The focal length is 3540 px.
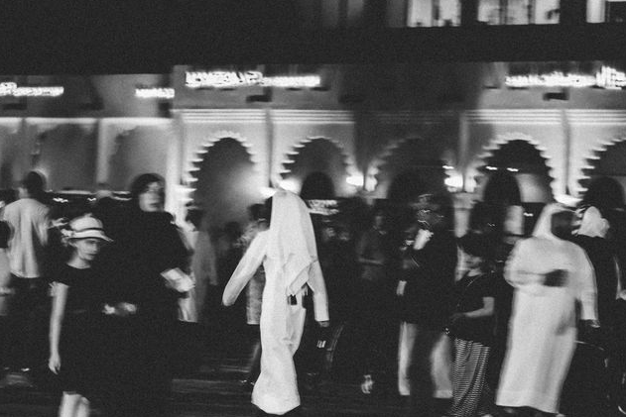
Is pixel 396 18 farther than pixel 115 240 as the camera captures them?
Yes

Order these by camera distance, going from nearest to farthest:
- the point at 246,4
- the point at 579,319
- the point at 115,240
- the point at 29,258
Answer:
the point at 115,240 → the point at 579,319 → the point at 29,258 → the point at 246,4

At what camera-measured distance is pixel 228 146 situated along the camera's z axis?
75.0 meters

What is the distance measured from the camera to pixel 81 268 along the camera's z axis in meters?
21.9

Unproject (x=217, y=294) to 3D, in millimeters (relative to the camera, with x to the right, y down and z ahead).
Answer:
(-1132, 1025, 42100)

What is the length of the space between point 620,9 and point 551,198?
9.80 m

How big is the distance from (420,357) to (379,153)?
46.0 metres

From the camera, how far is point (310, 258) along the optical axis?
26.7 meters

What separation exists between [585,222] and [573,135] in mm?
32687

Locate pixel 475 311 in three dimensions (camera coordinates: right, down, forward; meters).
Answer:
(1.29, 0.82, 28.17)

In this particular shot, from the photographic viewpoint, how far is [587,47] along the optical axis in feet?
218

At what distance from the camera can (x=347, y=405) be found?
29.9 meters

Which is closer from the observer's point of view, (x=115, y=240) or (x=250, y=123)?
(x=115, y=240)

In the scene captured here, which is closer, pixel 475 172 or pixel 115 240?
pixel 115 240

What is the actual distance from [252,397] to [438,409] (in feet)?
6.87

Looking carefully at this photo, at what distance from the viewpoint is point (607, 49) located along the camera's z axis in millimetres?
65926

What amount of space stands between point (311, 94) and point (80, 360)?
5130 cm

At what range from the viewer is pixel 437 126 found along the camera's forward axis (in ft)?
225

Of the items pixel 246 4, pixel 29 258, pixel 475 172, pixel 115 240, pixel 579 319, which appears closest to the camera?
pixel 115 240

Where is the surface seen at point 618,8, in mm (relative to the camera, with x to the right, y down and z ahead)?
(5721, -3751, 66536)

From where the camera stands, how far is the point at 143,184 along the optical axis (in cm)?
2268

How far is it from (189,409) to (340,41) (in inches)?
1774

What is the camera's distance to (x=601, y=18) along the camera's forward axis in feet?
221
